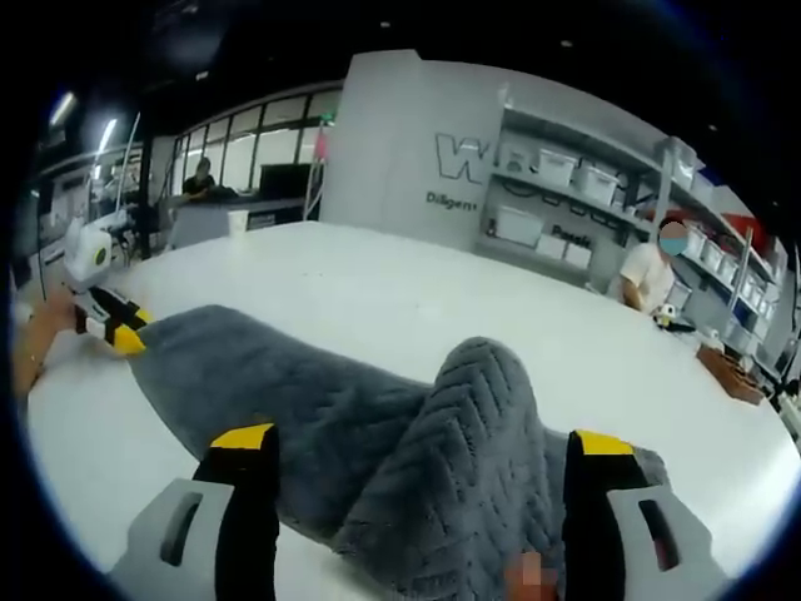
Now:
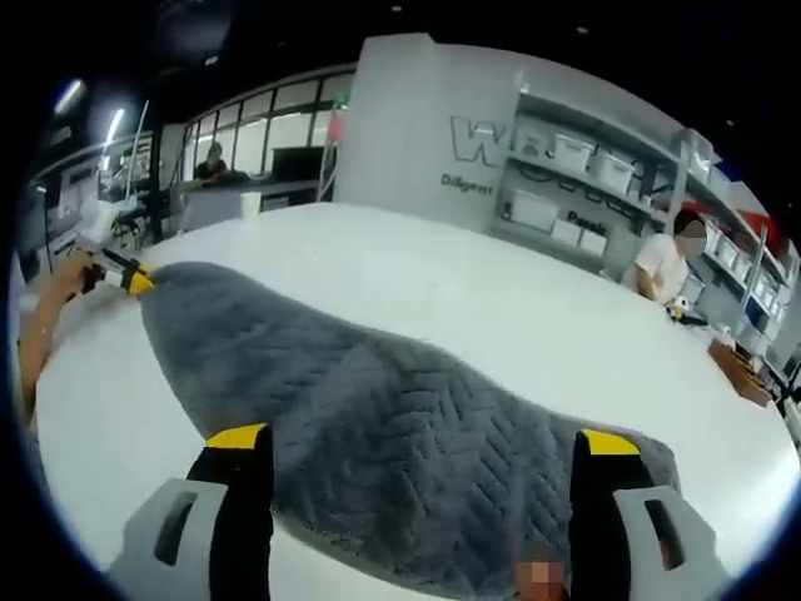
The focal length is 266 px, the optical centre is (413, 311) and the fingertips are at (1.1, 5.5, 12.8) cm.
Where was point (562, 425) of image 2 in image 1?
[553, 443]
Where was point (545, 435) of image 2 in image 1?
[539, 452]
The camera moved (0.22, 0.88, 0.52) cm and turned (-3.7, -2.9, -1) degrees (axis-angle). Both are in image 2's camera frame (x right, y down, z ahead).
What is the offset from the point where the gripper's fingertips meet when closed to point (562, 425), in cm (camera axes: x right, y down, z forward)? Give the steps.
Same point in image 1: (553, 443)
Lens distortion: too large to triangulate
Depth by eye ≈ 18.6 cm
Right of the camera ≈ 12.7 cm
Down from the camera ≈ 9.7 cm
From the fingertips = (right, down, depth) − fingertips = (12.7, 9.7, 18.6) − (1.1, 5.5, 12.8) = (11.6, 4.2, 5.8) cm
Between the fingers? no
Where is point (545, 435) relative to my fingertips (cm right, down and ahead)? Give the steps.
Same point in image 1: (539, 452)
Lens distortion: too large to triangulate
Depth by eye ≈ 16.3 cm
Right of the camera ≈ 9.6 cm
Down from the camera ≈ 9.1 cm
From the fingertips = (right, down, depth) − fingertips = (9.6, 9.1, 16.3) − (1.1, 5.5, 12.8) = (8.5, 3.6, 3.5) cm
Between the fingers? no
